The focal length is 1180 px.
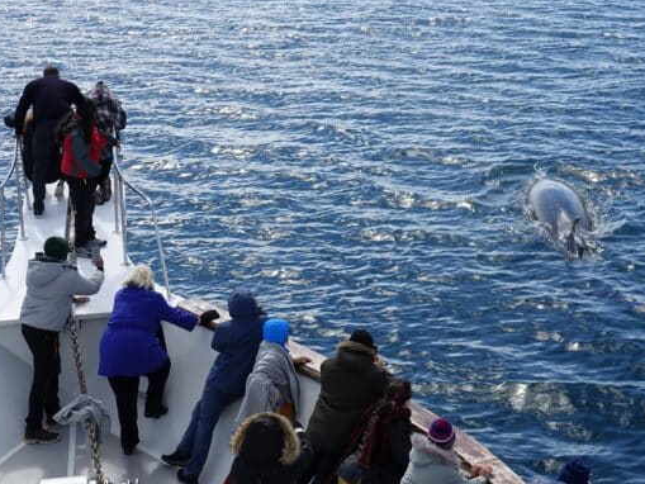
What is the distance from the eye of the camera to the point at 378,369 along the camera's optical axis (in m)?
10.7

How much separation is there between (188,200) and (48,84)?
11567 mm

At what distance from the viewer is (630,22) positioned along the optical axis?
39.5 metres

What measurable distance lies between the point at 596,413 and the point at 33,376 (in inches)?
342

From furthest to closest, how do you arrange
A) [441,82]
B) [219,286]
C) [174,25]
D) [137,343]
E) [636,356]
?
[174,25] > [441,82] > [219,286] > [636,356] > [137,343]

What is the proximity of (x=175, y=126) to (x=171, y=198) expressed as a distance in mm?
4929

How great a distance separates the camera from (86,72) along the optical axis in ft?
119

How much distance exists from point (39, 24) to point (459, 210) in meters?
21.7

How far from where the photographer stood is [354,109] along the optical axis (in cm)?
3222

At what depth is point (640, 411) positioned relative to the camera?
17634mm

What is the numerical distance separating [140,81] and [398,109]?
8.20 meters

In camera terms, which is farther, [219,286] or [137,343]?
[219,286]

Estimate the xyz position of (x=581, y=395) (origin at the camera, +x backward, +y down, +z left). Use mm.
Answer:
(-18187, 2393, -4018)

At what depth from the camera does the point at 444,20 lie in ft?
133

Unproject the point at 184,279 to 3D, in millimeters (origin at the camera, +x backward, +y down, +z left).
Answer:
(-23104, 728, 2682)

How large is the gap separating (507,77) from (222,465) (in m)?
23.9

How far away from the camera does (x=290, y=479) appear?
30.7 ft

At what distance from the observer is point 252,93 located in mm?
33661

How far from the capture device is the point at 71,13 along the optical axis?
142ft

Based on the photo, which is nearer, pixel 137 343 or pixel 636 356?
pixel 137 343

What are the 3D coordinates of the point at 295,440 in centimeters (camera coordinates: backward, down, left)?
(-928, 156, 21)

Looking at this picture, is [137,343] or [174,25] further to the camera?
[174,25]

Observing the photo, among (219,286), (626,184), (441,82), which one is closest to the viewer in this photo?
(219,286)
